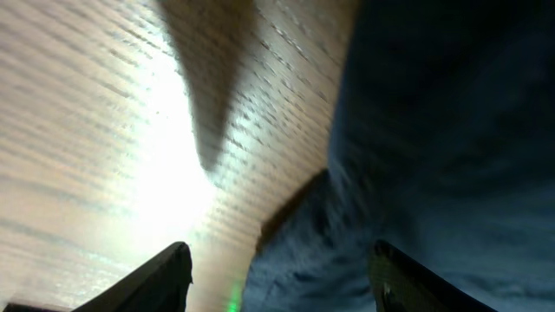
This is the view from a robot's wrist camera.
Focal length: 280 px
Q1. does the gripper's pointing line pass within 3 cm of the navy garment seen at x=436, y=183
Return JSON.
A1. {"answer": false}

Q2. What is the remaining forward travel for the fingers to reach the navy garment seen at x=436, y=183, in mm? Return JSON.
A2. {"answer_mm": 17}

